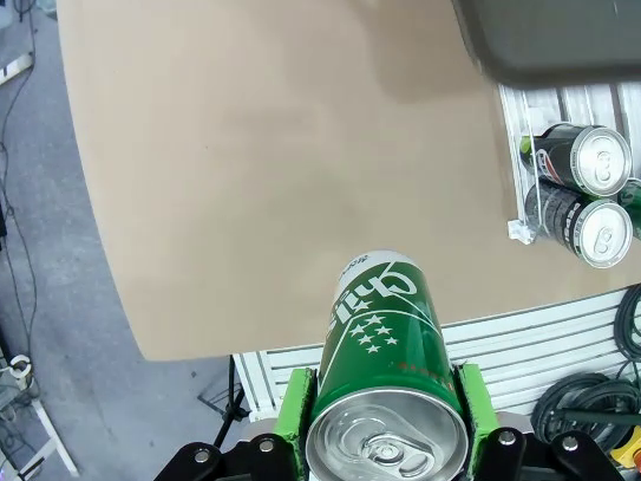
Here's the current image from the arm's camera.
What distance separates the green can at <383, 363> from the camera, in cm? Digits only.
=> 11.8
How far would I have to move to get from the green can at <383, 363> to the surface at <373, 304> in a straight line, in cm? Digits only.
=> 4.2
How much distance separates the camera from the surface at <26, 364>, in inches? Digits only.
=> 65.1
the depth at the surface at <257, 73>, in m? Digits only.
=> 0.428
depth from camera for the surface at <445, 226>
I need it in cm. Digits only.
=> 44.8
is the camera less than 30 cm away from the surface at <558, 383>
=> no
